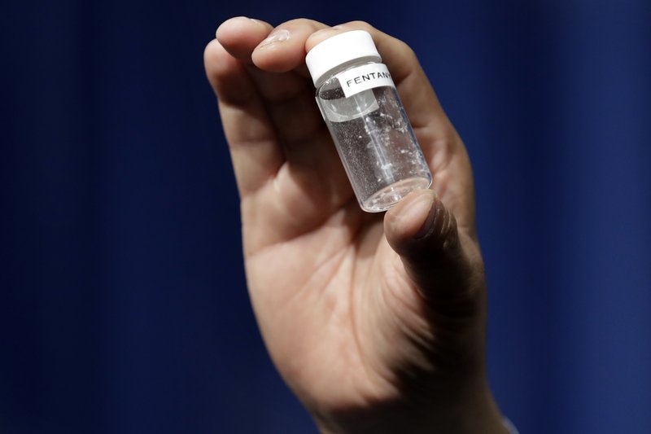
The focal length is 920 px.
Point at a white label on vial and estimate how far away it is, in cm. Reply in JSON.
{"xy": [364, 78], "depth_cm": 30.9}
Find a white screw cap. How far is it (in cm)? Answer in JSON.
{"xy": [339, 52], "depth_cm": 31.3}
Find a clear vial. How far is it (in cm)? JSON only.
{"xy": [366, 121], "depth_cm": 31.6}
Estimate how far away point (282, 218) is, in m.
0.39
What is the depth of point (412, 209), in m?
0.29
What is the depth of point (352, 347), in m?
0.38
